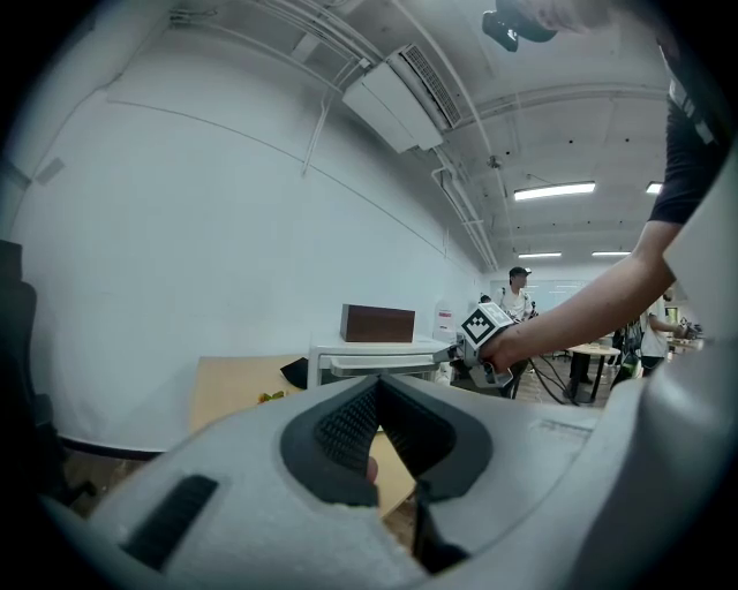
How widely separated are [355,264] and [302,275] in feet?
1.65

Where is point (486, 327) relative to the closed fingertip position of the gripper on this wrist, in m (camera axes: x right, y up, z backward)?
(0.205, -0.013, -0.180)

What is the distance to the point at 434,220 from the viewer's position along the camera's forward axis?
2.63 m

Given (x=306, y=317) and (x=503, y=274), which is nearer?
(x=306, y=317)

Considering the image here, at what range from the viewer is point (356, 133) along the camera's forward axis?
1.48m

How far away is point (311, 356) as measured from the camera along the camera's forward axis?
0.37 m

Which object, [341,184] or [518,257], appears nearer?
[341,184]

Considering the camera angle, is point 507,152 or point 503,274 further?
point 503,274

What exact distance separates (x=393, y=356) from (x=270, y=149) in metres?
1.50

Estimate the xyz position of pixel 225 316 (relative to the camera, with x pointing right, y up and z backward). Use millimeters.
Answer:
(-829, -134, -807)

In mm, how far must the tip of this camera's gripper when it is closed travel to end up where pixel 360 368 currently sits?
277

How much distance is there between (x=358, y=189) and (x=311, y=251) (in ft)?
2.65

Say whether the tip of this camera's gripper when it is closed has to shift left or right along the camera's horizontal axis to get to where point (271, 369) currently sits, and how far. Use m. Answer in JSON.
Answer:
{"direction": "left", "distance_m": 0.525}

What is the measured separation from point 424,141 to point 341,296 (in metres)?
1.81

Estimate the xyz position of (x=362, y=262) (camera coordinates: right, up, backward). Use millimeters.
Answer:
(-88, 278, -1557)

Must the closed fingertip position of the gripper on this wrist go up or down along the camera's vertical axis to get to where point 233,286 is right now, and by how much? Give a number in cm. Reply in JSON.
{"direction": "up", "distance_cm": 9.0}

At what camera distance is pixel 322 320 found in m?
1.27

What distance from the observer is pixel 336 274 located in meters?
1.36

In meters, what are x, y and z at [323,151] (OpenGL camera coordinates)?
(-0.422, 1.221, -1.228)

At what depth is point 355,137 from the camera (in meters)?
1.47

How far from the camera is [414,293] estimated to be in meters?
2.17

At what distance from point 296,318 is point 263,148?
4.064 ft

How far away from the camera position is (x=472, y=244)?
420.4cm

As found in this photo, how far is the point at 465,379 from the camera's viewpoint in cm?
110.7

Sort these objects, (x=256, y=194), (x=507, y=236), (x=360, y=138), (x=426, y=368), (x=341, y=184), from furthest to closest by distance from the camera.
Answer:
1. (x=507, y=236)
2. (x=360, y=138)
3. (x=341, y=184)
4. (x=256, y=194)
5. (x=426, y=368)

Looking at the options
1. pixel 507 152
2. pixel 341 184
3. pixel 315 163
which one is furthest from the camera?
pixel 507 152

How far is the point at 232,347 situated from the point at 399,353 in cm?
97.7
